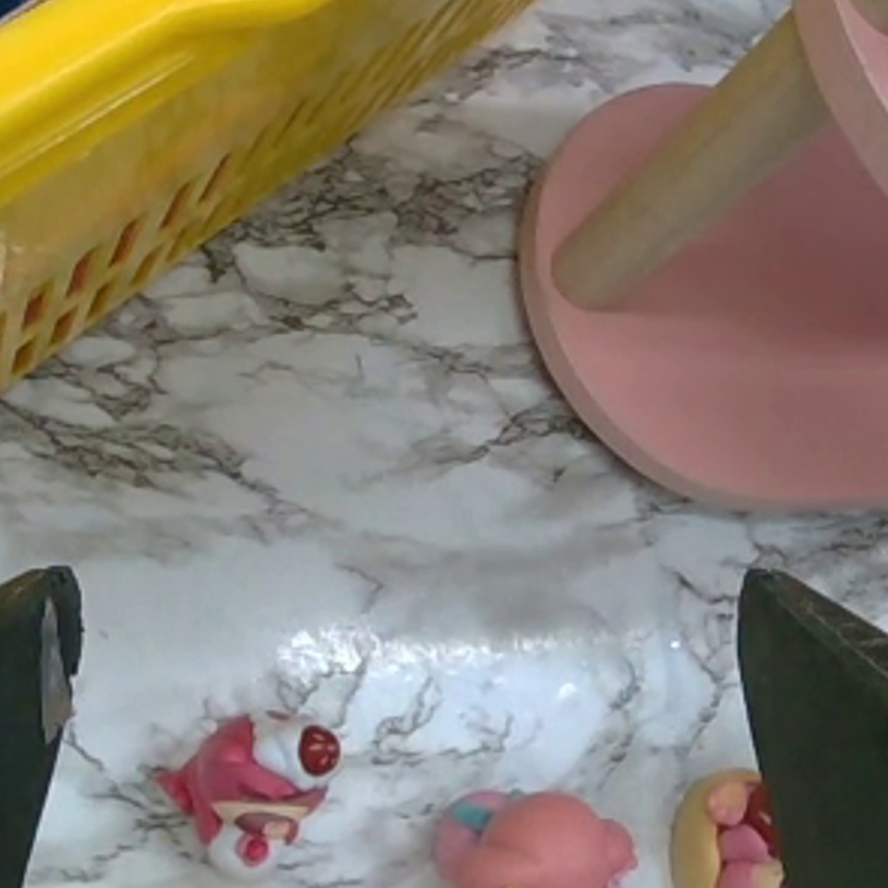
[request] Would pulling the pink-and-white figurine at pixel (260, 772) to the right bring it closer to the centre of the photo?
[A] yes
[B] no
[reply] A
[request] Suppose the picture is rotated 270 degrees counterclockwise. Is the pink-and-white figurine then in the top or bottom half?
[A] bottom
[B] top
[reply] B
